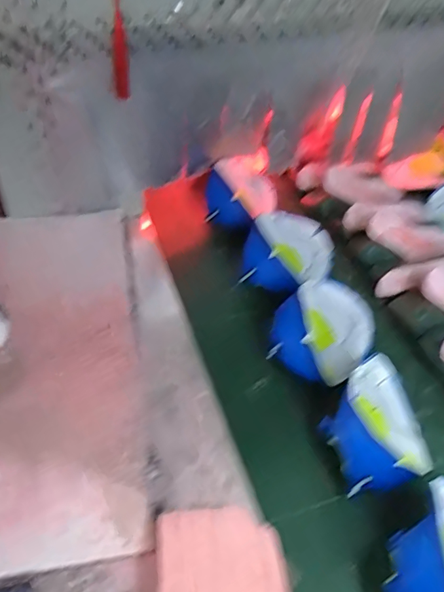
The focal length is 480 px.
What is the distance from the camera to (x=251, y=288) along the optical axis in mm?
785

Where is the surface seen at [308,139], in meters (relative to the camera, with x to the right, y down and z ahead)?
(0.168, -0.307, 0.932)

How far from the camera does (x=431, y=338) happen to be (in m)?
0.760

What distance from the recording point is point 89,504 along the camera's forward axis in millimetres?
536

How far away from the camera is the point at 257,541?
49.2 centimetres

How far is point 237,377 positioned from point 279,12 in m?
0.561

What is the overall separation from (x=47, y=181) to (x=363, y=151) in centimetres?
63.0

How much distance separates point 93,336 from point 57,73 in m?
0.382

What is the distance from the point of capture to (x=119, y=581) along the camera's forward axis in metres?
0.497

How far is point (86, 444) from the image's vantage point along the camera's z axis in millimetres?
586

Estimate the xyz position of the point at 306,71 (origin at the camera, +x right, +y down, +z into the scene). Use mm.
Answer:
(145, -387, 812)

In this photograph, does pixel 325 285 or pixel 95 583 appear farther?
pixel 325 285

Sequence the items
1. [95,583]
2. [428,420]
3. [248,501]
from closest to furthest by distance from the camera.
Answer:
1. [95,583]
2. [248,501]
3. [428,420]

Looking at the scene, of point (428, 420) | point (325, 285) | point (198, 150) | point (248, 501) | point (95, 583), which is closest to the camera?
point (95, 583)

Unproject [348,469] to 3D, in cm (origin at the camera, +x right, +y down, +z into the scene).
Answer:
(15.3, 21.1, 59.5)

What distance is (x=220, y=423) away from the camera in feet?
2.080

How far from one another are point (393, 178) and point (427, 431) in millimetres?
610

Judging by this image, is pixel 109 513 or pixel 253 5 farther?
pixel 253 5

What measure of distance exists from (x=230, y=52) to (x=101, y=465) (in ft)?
2.076

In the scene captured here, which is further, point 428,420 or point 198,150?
point 198,150

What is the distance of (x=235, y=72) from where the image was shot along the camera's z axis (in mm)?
774

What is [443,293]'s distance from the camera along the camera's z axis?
76.0 cm

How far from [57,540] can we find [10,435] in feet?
0.475
